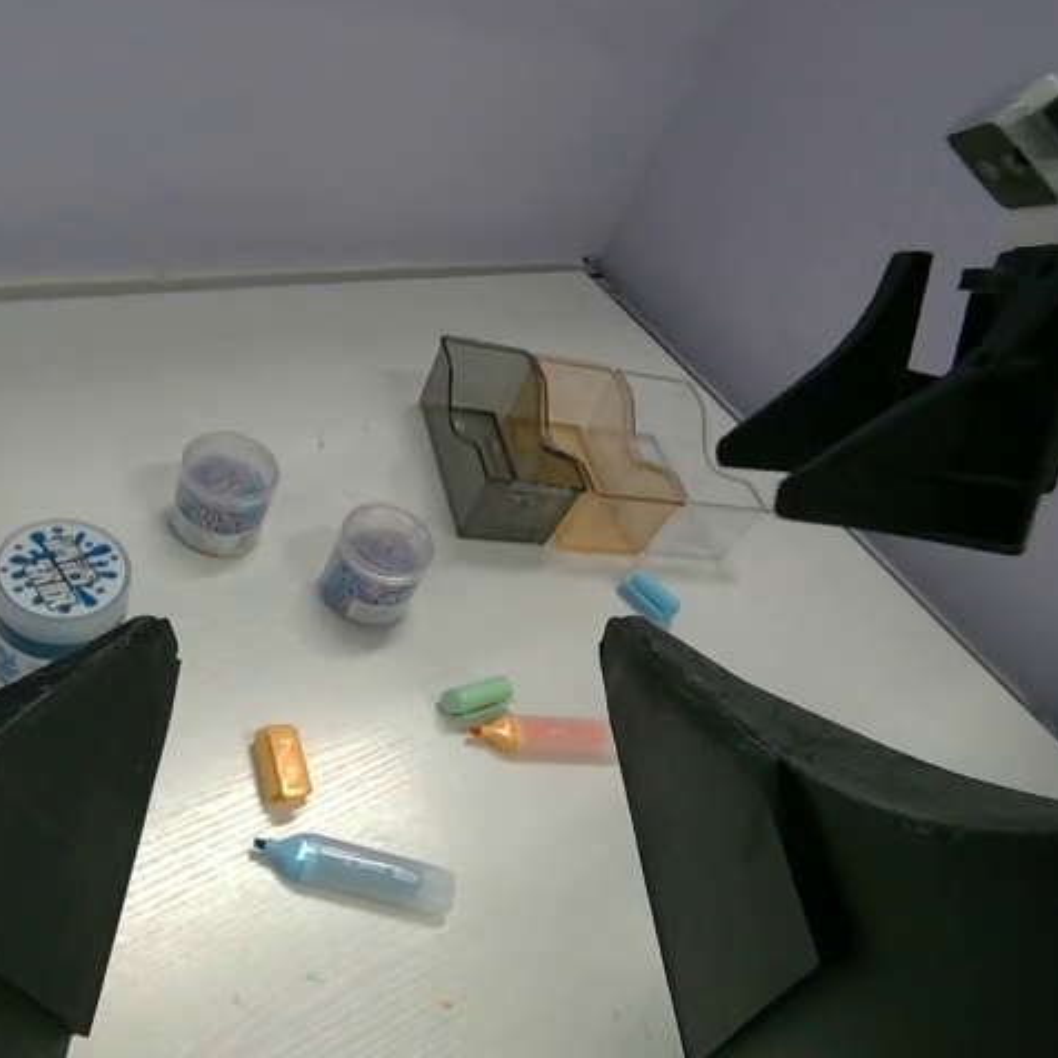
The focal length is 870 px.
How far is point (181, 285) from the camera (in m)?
0.728
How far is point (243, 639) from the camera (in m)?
0.507
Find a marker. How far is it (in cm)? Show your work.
Location: (312, 859)
Edges: (255, 846), (451, 895)
Size in pixels = sqrt((451 - 255)^2 + (895 - 846)^2) = 202 px
Real size ≈ 10.2 cm
Distance = focal length * real size / size in pixels = 870 * 10.2 / 202 = 43.9 cm
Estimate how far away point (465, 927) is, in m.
0.438
